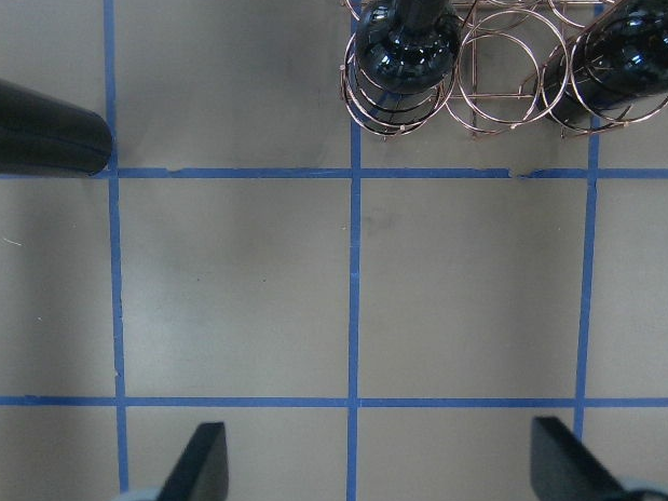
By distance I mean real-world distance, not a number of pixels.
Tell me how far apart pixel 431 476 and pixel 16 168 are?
19.14 inches

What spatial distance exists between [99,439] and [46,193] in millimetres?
266

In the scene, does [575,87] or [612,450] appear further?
[612,450]

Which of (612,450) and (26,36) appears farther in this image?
(612,450)

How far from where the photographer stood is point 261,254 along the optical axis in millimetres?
517

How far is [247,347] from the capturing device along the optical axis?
52.8cm

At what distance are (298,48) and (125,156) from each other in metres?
0.20

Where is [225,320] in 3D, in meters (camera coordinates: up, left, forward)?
(-0.073, 0.114, 0.525)

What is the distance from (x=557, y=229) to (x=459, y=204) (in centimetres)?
10.4

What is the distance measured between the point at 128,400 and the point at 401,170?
0.38 meters

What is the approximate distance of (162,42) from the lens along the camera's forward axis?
49.5 centimetres

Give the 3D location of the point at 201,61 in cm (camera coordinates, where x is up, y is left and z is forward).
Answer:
(18.7, 13.1, 49.6)

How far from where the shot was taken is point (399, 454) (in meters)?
0.54

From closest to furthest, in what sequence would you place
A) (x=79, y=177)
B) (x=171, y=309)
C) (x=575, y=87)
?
1. (x=575, y=87)
2. (x=79, y=177)
3. (x=171, y=309)

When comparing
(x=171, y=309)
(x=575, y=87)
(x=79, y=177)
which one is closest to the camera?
(x=575, y=87)

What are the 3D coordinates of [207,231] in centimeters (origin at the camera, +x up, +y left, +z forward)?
(1.9, 12.9, 51.5)

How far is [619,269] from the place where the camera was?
0.52m

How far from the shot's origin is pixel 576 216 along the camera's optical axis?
20.05 inches

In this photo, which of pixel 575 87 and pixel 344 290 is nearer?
pixel 575 87

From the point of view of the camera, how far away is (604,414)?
531 mm

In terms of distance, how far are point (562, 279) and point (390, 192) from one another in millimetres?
200

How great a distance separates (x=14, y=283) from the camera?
0.52m

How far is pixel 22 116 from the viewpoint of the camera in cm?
35.4
